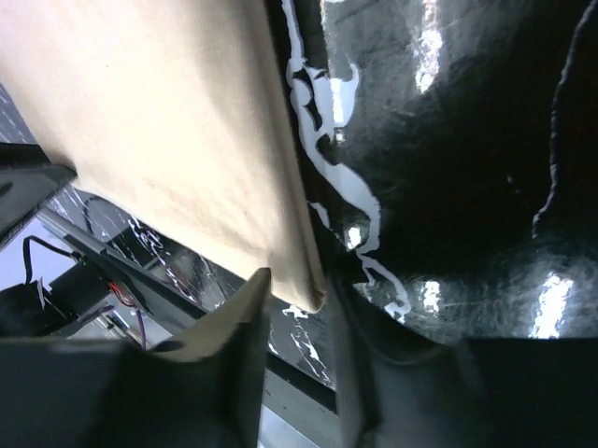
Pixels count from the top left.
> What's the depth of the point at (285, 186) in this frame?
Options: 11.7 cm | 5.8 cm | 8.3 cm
11.7 cm
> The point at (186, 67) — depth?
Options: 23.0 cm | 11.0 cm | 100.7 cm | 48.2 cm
11.0 cm
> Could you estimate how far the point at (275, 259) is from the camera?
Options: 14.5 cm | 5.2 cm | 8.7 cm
14.5 cm
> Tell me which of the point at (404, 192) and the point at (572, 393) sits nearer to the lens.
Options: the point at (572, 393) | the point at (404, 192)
the point at (572, 393)
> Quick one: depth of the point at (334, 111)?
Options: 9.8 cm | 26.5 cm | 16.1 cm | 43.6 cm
9.8 cm
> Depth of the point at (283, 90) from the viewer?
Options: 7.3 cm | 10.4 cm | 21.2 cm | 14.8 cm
10.4 cm
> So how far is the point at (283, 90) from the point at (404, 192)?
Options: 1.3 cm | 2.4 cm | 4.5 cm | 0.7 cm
4.5 cm
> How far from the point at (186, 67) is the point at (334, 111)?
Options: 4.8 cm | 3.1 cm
4.8 cm
